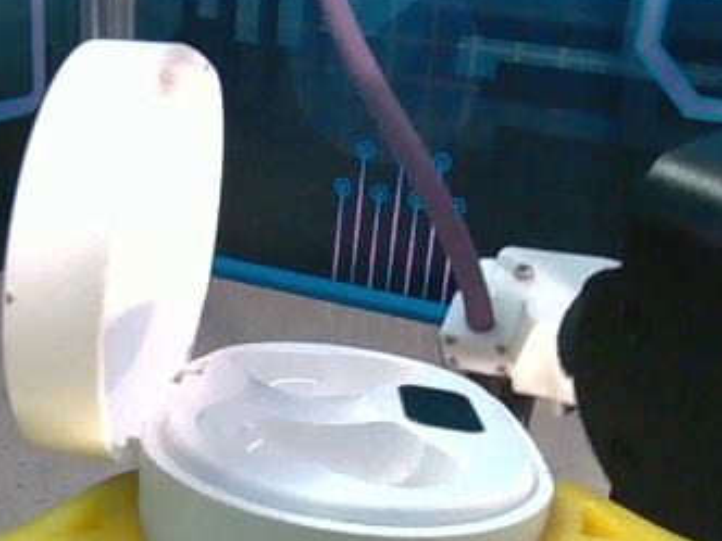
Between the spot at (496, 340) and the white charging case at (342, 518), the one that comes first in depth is the white charging case at (342, 518).
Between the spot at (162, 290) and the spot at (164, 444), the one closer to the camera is the spot at (164, 444).
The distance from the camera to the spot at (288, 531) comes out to 6.5 centimeters.
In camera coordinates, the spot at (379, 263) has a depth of 82.1 centimeters.
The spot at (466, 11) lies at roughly 71.9 centimeters from the camera.
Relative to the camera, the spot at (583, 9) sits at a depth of 69.0 centimeters.
